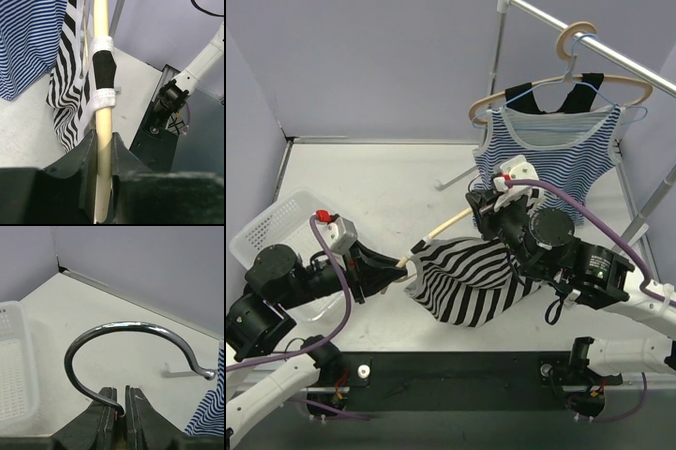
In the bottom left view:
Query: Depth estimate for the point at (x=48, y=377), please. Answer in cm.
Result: about 65.7 cm
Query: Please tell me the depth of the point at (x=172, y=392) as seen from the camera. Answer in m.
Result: about 0.621 m
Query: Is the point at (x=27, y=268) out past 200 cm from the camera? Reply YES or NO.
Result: NO
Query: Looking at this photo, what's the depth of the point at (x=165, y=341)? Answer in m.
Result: about 0.737 m
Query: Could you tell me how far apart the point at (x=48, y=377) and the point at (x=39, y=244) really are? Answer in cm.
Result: about 46.6 cm
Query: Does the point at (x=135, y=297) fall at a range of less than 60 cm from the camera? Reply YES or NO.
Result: NO
